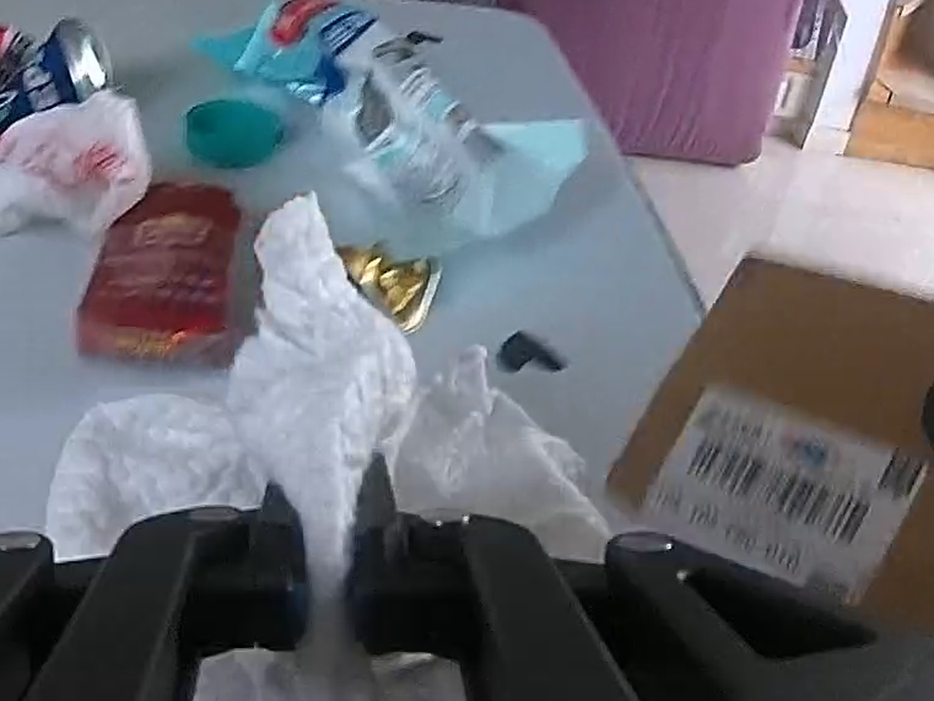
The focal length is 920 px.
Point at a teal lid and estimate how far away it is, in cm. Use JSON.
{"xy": [232, 131], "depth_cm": 46.4}
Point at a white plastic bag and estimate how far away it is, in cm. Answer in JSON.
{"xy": [20, 165], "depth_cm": 34.5}
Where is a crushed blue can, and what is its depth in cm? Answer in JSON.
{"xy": [22, 82], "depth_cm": 43.8}
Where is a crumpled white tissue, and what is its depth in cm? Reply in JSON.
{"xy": [319, 371], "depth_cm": 13.8}
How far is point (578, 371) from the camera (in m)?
0.349
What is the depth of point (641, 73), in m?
2.018
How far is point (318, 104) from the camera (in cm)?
50.6
